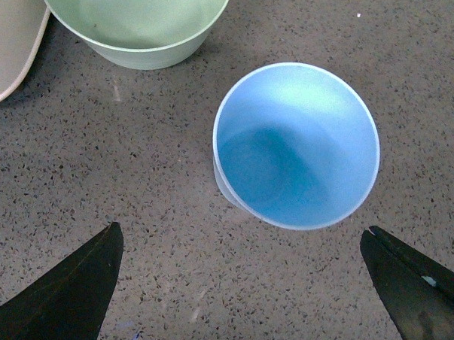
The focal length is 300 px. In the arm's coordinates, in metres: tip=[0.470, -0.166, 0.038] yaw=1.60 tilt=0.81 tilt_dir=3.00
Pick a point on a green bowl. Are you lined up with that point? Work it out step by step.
Green bowl: at (138, 25)
Spot straight below the gripper: (195, 245)
Gap right in the image ≈ -0.049 m
Gap up in the image ≈ 0.158 m
Image right, in the arm's axes = (cos(yaw), sin(yaw)) = (cos(1.60), sin(1.60)) = (-0.029, 1.000)
Image up, in the arm's axes = (-sin(yaw), cos(yaw)) = (-1.000, -0.029)
Move = gap right × image right + gap up × image up = -0.049 × (-0.029, 1.000) + 0.158 × (-1.000, -0.029) = (-0.157, -0.054) m
Goal = tip + move = (0.470, -0.166) + (-0.157, -0.054) = (0.313, -0.220) m
Length of the move = √((-0.157)² + (-0.054)²) = 0.166 m
Lined up (within 0.02 m)? 0.166 ≥ 0.02, so no
